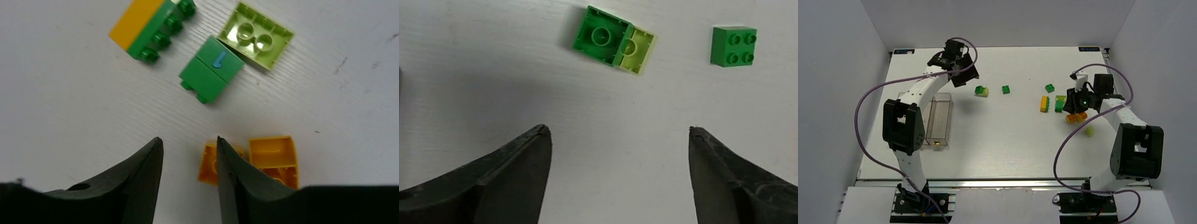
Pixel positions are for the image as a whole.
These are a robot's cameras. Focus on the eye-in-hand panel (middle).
### So is the square green brick at column 735, row 47 left of the fingers, or right of them?
right

### How far does the yellow-green brick at column 636, row 50 sit from the gripper fingertips? Round it.
around 12 centimeters

### How far away along the pointing direction is the square green brick at column 735, row 47 from the gripper fingertips? Round it.
around 14 centimeters

### The dark green brick at column 600, row 36 sits on which side of the fingers, left or right?
left

### How far past the fingertips, in the pointing direction, is the dark green brick at column 600, row 36? Round it.
around 10 centimeters

